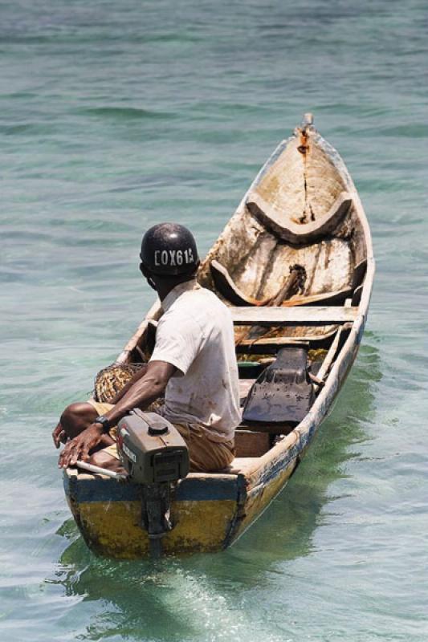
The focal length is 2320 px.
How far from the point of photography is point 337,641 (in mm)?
10625

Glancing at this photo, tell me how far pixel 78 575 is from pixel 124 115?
1124 inches

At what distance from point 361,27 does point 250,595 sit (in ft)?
140

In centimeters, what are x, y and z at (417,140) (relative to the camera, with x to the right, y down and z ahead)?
(317, -280, 3612)

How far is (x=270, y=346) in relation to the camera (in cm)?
1753

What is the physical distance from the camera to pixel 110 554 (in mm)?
11570

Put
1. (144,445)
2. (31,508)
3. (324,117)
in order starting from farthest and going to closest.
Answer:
1. (324,117)
2. (31,508)
3. (144,445)

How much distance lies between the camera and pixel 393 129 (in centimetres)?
3734

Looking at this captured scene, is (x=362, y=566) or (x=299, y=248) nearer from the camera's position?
(x=362, y=566)

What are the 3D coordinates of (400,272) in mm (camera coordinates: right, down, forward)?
(1943, -507, 24250)

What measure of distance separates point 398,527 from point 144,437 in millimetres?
2934

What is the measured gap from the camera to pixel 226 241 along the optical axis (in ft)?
68.3

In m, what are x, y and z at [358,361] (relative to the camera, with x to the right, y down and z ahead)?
(1.18, 0.33, 18.98)

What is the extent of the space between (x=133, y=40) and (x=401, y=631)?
140 feet

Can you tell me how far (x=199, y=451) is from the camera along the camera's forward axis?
11461 mm

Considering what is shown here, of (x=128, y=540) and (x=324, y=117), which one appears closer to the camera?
(x=128, y=540)

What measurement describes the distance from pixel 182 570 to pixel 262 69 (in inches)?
1383

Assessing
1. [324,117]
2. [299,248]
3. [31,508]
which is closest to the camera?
[31,508]

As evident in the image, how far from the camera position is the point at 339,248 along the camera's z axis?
21.2 m

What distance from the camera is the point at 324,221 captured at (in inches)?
850

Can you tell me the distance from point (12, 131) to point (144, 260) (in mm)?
27439

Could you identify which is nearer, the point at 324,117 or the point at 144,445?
the point at 144,445

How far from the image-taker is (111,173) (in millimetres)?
33375
